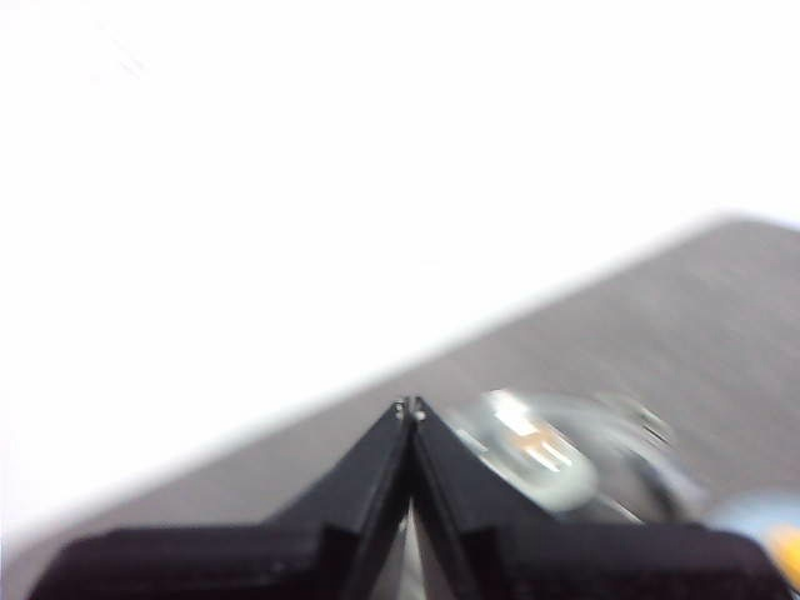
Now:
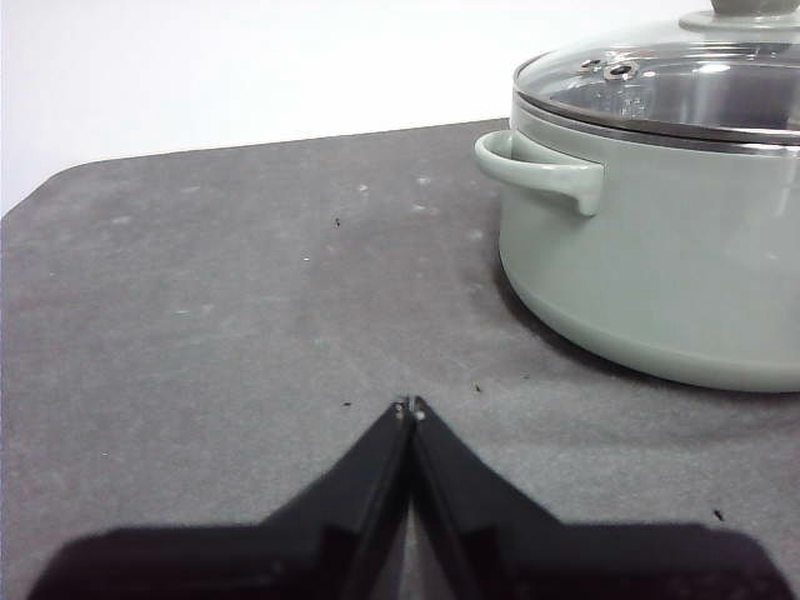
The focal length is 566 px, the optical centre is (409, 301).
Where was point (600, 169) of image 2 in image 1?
out of view
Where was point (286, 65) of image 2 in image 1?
[175, 398]
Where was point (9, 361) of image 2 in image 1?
out of view
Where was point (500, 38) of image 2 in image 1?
[350, 321]
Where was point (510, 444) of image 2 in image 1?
out of view
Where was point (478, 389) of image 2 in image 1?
out of view
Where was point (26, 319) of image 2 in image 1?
out of view
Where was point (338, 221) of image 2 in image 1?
hidden
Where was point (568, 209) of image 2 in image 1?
out of view
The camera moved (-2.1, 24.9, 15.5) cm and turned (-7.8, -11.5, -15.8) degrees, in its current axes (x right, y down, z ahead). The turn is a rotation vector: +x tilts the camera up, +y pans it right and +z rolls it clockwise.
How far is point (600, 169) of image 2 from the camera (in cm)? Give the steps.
In image 1: out of view, so can't triangulate
Estimated depth ≈ 25.7 cm
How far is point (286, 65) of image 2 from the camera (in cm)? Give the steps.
In image 1: (175, 398)
Lens distortion: small
Corrected for the turn = (175, 398) rotated by (7.8, 11.5, 15.8) degrees = (293, 270)
Disparity in y = 270 − 65 = 205 px
Pixels from centre = 270 − 301 = -31 px
Depth = (focal length × move down − pixels from centre × move ahead) / disparity = (566 × 24.9 − (-31) × 15.5) / 205 = (14093.4 − (-480.5)) / 205 = 14573.9 / 205 = 71.1 cm
